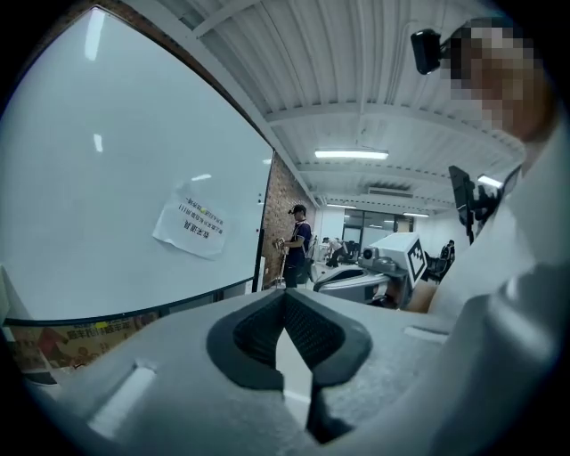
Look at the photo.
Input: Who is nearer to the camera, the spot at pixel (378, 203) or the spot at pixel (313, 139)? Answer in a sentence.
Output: Of the spot at pixel (378, 203) and the spot at pixel (313, 139), the one in front from the camera's view is the spot at pixel (313, 139).
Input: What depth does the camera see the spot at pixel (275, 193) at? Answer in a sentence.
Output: From the viewpoint of this photo, the spot at pixel (275, 193) is 7.5 feet away.
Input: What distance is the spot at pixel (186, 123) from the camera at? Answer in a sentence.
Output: The spot at pixel (186, 123) sits 1.1 feet from the camera.
